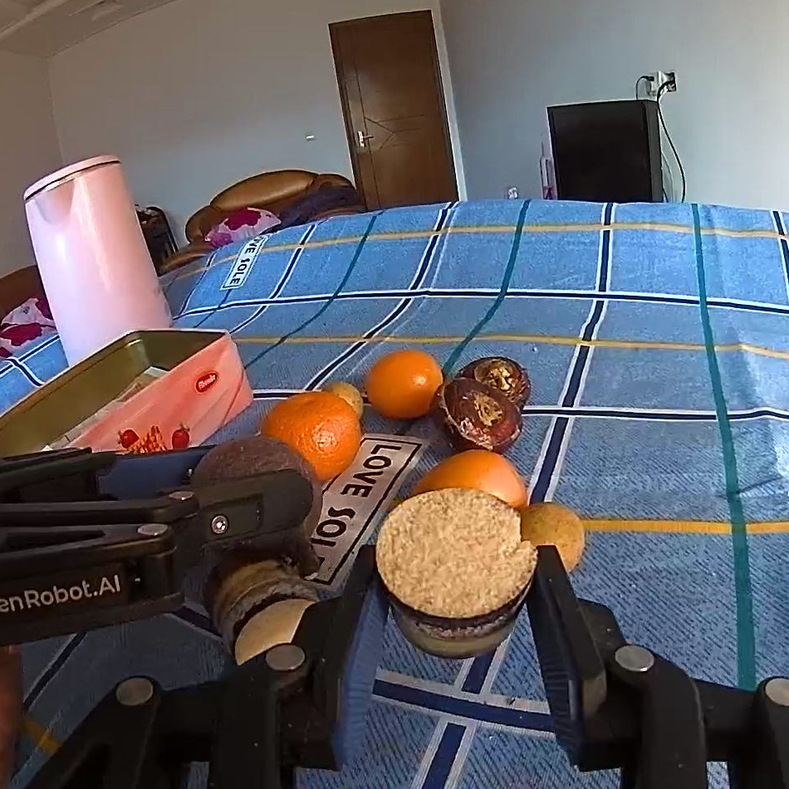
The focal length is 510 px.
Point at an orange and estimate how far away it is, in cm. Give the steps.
Pixel: (316, 423)
Edge pixels: (282, 400), (354, 458)
Span in the image = √((354 - 282)² + (458 - 400)²) = 92 px
Real span ≈ 4.2 cm
Depth = focal length × real span / span in the image = 510 × 4.2 / 92 = 23.3 cm
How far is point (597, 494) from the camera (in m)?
0.195
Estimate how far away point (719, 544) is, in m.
0.158
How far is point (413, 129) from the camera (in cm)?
391.5
